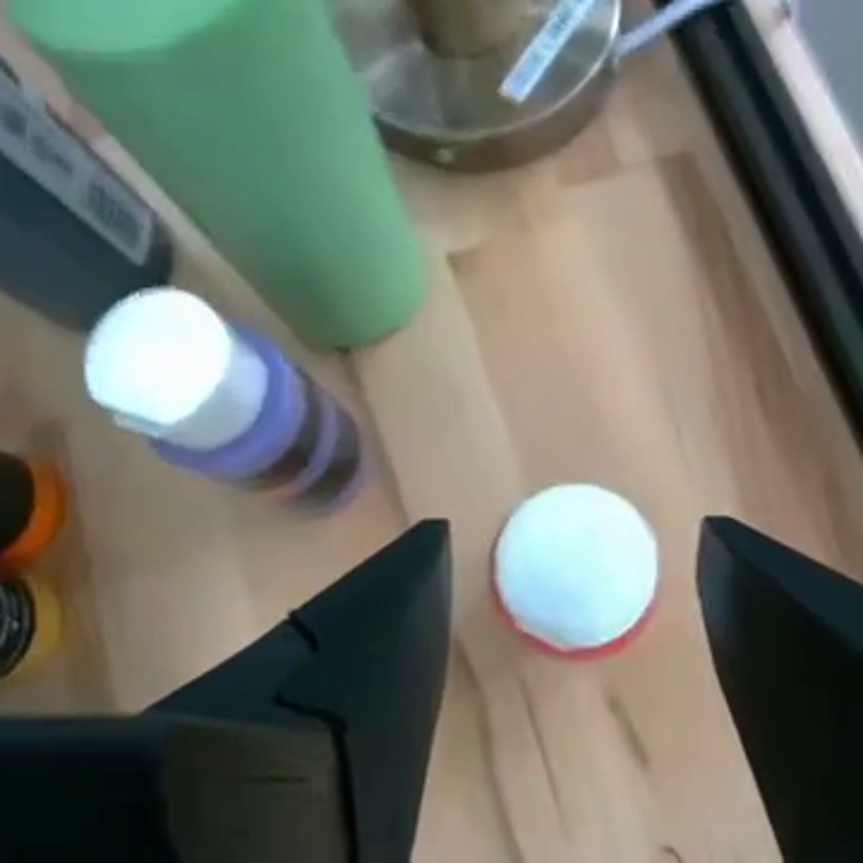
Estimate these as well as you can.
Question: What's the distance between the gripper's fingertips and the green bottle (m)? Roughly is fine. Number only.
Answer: 0.10

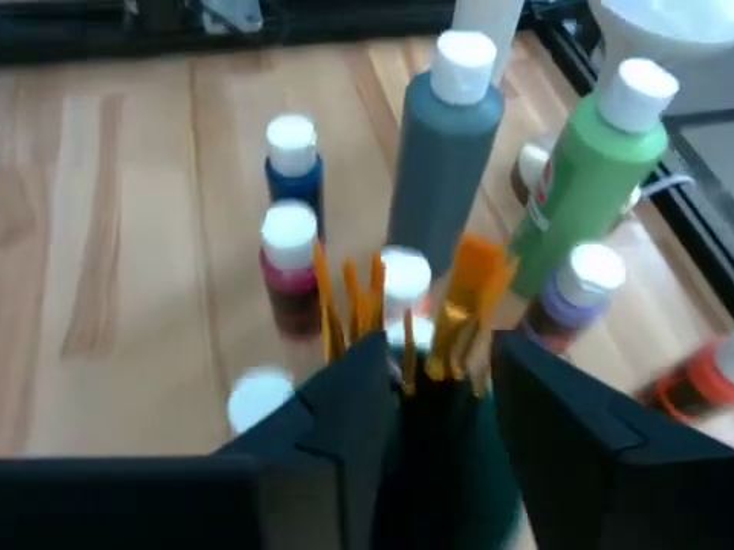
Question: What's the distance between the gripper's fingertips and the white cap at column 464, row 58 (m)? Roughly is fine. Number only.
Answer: 0.15

